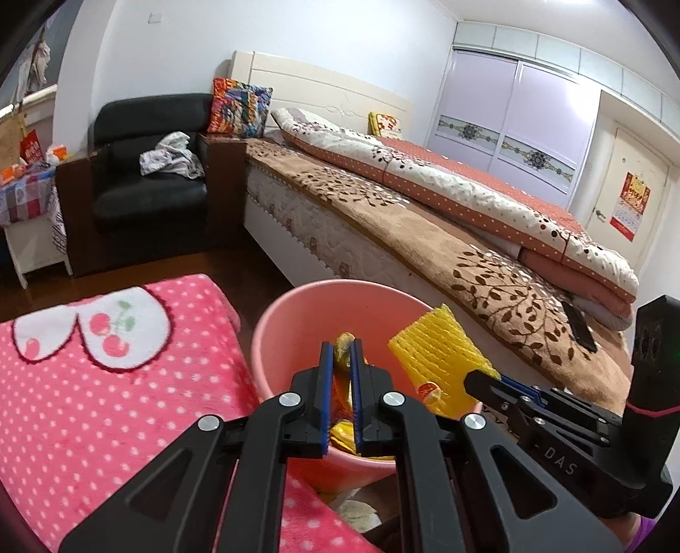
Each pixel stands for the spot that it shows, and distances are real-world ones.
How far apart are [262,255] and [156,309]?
1.043m

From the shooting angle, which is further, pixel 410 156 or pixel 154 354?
pixel 410 156

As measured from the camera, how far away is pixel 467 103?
2196 millimetres

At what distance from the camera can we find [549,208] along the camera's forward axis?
3.714 ft

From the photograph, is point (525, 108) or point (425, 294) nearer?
point (425, 294)

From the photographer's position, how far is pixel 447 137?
2522 millimetres

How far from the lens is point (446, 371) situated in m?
0.167

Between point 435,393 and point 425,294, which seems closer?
point 435,393

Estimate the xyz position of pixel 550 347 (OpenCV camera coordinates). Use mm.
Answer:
(363, 121, 334)

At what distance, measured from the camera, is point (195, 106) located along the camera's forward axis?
1115mm

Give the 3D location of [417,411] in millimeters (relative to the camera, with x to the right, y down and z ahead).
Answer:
(24, 42, 71)

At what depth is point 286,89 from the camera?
1.429 meters

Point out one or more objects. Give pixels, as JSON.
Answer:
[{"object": "pink polka-dot blanket", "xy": [105, 405]}]

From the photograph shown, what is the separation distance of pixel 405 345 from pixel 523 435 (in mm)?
106

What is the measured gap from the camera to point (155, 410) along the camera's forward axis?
0.156m

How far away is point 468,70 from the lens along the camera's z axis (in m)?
2.031

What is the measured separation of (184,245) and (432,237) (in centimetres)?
105.4

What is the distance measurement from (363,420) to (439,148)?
10.554 ft
